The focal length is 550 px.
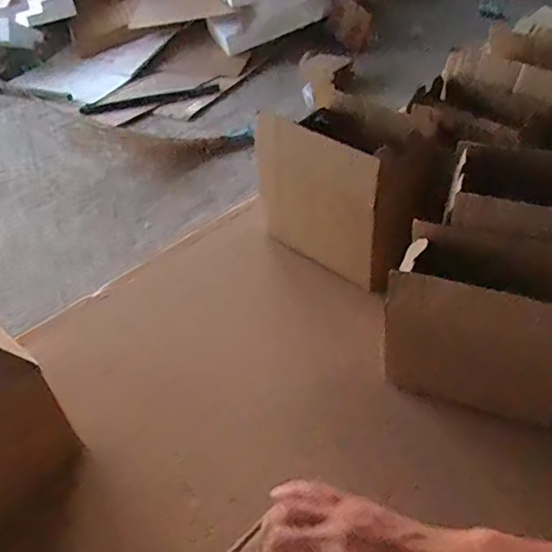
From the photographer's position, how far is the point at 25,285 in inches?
82.17

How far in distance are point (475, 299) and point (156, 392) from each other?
425mm

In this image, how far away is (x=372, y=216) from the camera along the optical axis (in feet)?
2.420

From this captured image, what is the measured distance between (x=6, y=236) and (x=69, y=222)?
254mm

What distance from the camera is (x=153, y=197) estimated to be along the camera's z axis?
2.426 m

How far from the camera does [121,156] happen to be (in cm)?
250.5

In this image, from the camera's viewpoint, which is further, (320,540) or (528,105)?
(528,105)

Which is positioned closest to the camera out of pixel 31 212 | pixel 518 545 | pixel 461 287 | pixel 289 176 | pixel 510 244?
pixel 518 545

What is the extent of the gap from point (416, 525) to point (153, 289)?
50.3 centimetres

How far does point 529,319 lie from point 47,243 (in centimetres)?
208.2

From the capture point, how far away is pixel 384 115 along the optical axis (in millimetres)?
747

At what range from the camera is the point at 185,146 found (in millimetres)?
2728

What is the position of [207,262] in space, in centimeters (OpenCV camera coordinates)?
(-9.6, -1.9, 77.2)

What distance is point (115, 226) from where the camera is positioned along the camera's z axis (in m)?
2.220

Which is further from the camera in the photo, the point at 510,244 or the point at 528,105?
the point at 528,105

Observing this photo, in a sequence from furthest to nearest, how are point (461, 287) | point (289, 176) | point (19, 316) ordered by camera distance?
point (19, 316) → point (289, 176) → point (461, 287)

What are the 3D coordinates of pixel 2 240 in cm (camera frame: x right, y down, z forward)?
(-111.9, -14.7, 228.0)

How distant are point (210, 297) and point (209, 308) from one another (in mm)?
15

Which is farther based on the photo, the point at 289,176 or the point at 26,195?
the point at 26,195

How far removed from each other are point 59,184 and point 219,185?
747 millimetres

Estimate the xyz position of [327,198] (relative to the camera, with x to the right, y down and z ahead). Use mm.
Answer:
(74, -110, 779)

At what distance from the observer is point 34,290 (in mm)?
2044

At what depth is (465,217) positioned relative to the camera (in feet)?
2.011
